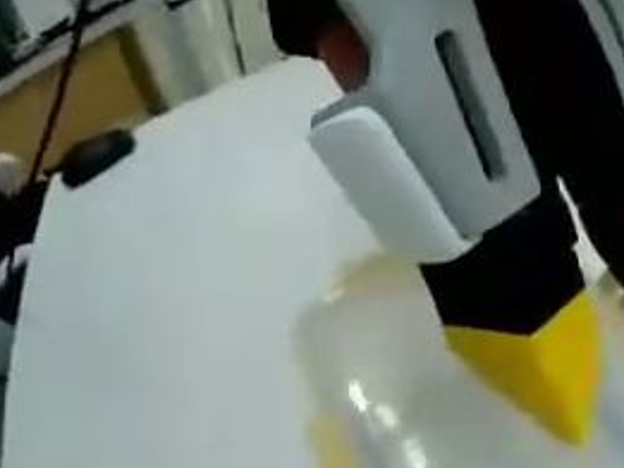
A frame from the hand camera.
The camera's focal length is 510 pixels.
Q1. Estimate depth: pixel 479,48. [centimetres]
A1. 7.5 centimetres

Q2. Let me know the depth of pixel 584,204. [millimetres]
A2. 121 millimetres

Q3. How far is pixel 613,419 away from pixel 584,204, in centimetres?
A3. 12.6 centimetres

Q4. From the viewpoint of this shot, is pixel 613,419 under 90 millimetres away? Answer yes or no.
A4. no

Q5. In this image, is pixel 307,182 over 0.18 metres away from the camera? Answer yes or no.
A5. yes

